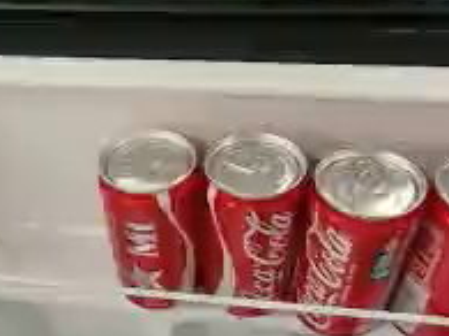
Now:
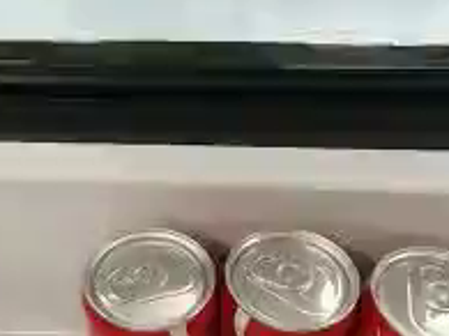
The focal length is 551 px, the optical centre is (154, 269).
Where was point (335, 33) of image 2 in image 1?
hidden
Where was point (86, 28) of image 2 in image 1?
hidden
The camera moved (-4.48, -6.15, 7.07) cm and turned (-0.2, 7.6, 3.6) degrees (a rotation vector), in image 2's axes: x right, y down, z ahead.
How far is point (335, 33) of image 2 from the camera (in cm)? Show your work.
Same point in image 1: hidden, so can't triangulate
Estimated depth ≈ 187.2 cm
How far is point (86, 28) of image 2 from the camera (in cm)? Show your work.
Same point in image 1: hidden, so can't triangulate
Estimated depth ≈ 192.5 cm
